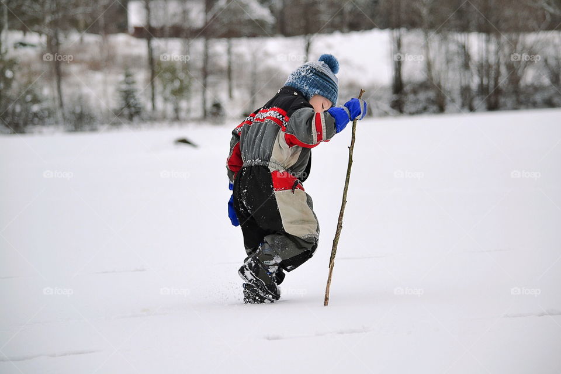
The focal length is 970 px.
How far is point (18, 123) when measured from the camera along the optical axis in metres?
29.3

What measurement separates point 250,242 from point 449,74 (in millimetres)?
32732

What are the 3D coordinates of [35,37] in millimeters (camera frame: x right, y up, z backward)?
(-8506, 5213, -33812)

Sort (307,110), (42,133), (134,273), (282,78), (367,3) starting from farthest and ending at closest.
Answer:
(367,3)
(282,78)
(42,133)
(134,273)
(307,110)

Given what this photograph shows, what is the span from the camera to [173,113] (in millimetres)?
35187

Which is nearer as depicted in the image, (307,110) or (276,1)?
(307,110)

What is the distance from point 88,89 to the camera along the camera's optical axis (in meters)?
34.6

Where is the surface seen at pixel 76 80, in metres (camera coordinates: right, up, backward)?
(-7.18, 3.73, -34.19)

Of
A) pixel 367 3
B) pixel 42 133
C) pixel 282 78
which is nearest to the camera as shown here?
pixel 42 133

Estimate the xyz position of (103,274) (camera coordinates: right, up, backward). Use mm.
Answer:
(-1187, -585, -6508)

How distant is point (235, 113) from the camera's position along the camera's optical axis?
3506cm

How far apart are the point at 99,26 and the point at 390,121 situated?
1704cm

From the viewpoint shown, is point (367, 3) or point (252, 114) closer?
point (252, 114)

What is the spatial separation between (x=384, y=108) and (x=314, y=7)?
693 centimetres

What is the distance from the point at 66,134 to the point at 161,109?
9.33 m

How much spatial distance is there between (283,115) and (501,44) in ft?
99.0

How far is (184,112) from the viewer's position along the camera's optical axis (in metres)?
35.5

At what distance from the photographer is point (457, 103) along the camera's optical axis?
34531mm

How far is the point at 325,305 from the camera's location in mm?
4465

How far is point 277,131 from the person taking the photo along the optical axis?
4.70 metres

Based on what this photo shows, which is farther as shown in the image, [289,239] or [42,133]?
[42,133]

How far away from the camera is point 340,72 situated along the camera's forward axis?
113 feet

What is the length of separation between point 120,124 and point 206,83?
5.57 metres
